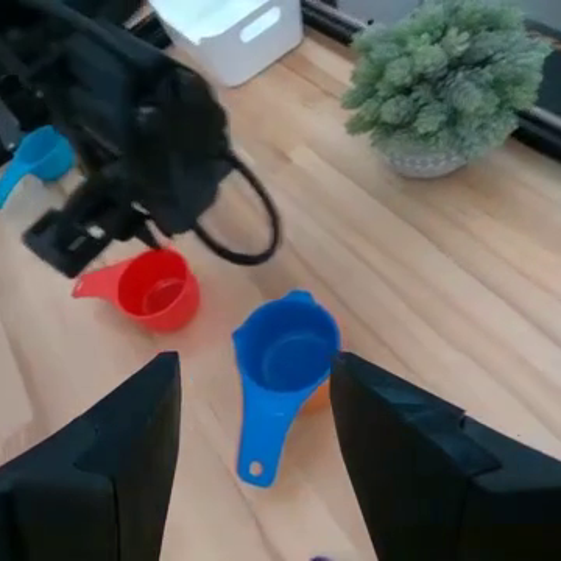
If the green spiky plant were dragged vertically to the bottom of the photo, would the bottom-left quarter contain it? Format: JSON
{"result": "no"}
Measuring in pixels up from the bottom edge of the photo, is the green spiky plant at a greater height than the red cup at (147, 282)? Format: JSON
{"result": "yes"}
After rotating the image 180 degrees, would the blue measuring cup at (285, 342) be shown lower than the green spiky plant? Format: JSON
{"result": "no"}
Suppose the green spiky plant is rotated so it points at the blue measuring cup at (285, 342). Does it then point right or left in the camera's view? Format: JSON
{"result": "left"}
To extend this photo's scene beyond the gripper, continuing away from the blue measuring cup at (285, 342), should I add canvas on the right or left edge? Format: JSON
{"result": "left"}
